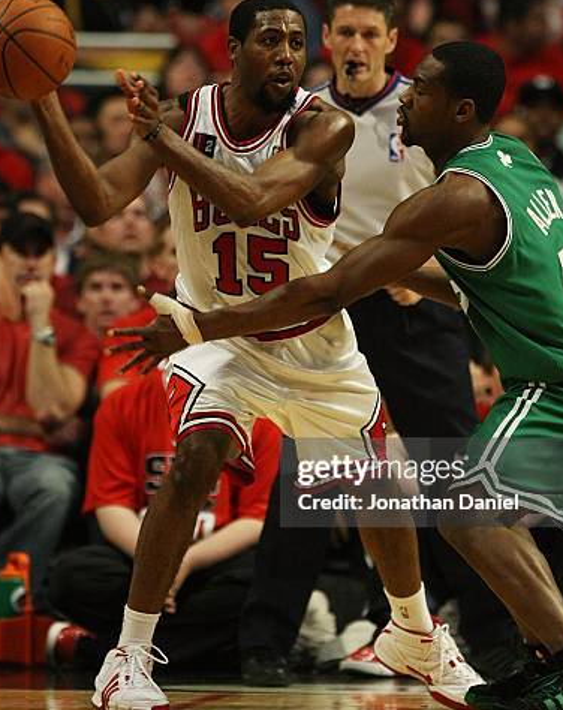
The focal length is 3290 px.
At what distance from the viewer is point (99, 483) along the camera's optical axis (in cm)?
1427

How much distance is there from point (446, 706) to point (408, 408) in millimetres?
2411

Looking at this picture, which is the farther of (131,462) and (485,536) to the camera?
(131,462)

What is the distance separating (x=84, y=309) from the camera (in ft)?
55.1

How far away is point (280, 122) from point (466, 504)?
1.81 m

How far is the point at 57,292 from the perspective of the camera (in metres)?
17.8

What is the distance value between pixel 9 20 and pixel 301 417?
5.75 ft

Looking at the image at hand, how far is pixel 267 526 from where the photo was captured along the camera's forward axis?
44.0ft

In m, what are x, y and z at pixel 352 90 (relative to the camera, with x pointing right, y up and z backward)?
(0.30, 1.11, -13.83)

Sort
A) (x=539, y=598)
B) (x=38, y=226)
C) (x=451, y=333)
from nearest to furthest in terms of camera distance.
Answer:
1. (x=539, y=598)
2. (x=451, y=333)
3. (x=38, y=226)

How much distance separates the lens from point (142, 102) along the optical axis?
1031 cm

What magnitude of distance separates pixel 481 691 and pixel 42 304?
525 centimetres

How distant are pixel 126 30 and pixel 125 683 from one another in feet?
46.7

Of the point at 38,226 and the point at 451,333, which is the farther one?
the point at 38,226

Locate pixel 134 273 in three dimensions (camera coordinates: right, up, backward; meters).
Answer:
(-0.74, 0.41, -16.58)

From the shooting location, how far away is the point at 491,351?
10568 millimetres

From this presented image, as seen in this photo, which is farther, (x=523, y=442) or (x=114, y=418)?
(x=114, y=418)

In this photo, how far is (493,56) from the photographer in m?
10.7

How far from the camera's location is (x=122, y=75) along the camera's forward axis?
10113 millimetres

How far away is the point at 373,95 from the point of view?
13.8 m

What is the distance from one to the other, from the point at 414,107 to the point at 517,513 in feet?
4.70

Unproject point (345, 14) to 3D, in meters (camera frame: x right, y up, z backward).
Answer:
(0.27, 1.45, -13.93)

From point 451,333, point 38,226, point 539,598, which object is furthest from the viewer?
point 38,226
